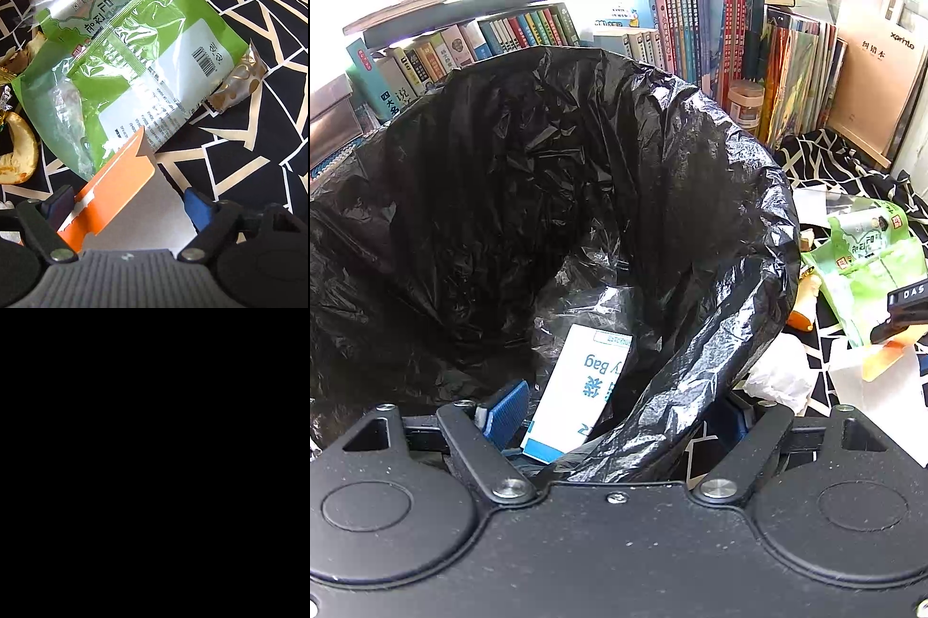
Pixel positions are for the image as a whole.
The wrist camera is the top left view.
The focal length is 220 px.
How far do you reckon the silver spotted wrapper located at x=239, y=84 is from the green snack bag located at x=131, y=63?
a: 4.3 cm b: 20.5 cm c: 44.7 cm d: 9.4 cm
d: 9.4 cm
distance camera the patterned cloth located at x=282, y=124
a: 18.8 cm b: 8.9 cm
a: 18.8 cm
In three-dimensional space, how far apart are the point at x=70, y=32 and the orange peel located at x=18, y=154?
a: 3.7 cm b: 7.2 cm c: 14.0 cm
c: 14.0 cm
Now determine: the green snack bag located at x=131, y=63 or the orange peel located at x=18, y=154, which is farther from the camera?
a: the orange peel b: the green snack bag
a: the orange peel
